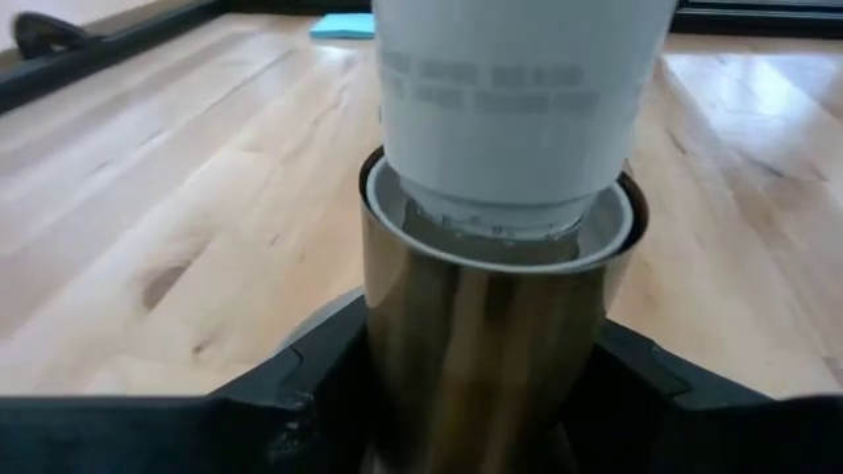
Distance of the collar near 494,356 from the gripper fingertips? 49 millimeters.
